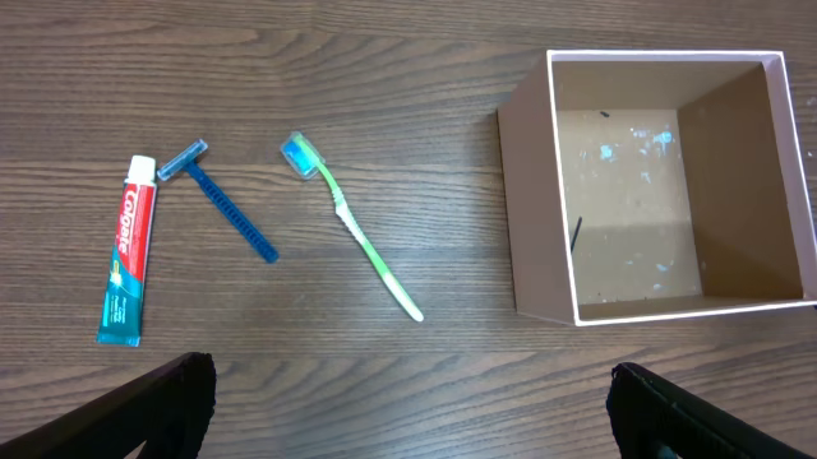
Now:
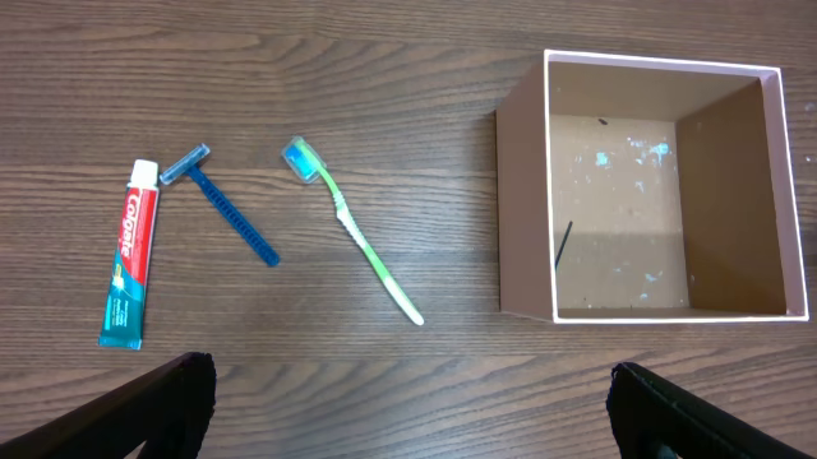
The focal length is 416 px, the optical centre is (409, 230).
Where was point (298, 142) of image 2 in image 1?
[296, 137]
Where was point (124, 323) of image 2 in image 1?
[122, 320]
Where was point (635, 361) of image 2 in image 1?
[635, 359]
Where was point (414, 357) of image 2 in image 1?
[413, 354]
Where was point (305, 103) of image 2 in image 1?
[304, 99]
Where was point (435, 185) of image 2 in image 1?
[435, 181]
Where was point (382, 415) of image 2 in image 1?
[382, 411]
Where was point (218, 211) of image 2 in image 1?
[217, 207]
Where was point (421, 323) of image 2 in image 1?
[421, 319]
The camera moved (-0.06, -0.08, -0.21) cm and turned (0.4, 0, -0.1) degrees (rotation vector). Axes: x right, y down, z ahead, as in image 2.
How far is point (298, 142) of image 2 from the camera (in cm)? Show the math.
Match in image 1: (296, 137)
Lens distortion: small
Corrected for the turn = (296, 137) rotated by (-0.4, 0, 0.1) degrees = (296, 140)
Shift in x = 296 - 298 = -2 px, too small to triangulate
Depth ≈ 34.4 cm
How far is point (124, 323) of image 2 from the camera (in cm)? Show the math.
Match in image 1: (122, 320)
Lens distortion: small
Corrected for the turn = (122, 320) rotated by (-0.4, 0, 0.1) degrees = (121, 323)
Shift in x = 121 - 124 = -3 px, too small to triangulate
Depth ≈ 31.1 cm
